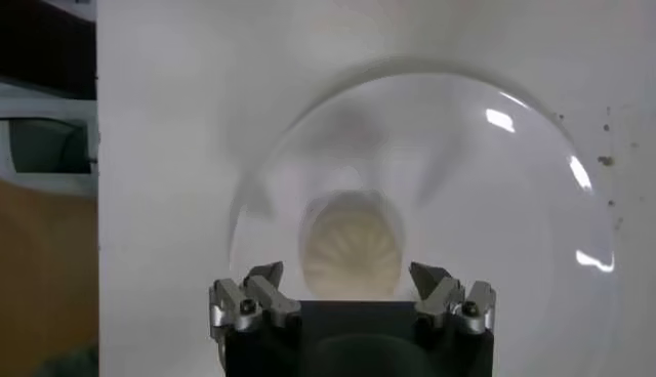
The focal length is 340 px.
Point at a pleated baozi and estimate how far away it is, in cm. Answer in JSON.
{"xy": [351, 244], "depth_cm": 27.9}
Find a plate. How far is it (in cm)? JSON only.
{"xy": [502, 215], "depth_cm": 29.1}
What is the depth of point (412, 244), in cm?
28.7
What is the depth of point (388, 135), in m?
0.28
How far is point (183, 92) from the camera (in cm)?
27.8
